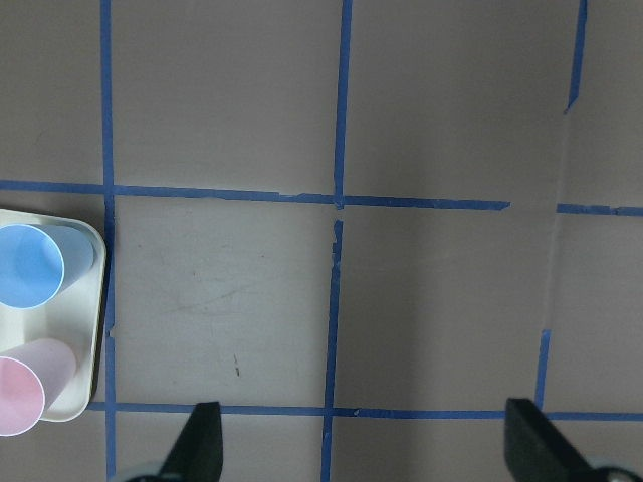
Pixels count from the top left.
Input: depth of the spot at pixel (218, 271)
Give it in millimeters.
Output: 498 millimeters
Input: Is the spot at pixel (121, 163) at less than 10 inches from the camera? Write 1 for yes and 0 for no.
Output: 0
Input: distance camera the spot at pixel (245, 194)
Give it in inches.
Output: 19.2 inches
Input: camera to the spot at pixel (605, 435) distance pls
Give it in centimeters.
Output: 54.1 centimeters
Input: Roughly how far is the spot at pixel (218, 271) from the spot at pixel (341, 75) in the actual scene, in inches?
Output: 9.5 inches
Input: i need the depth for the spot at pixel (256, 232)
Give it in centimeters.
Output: 49.5 centimeters
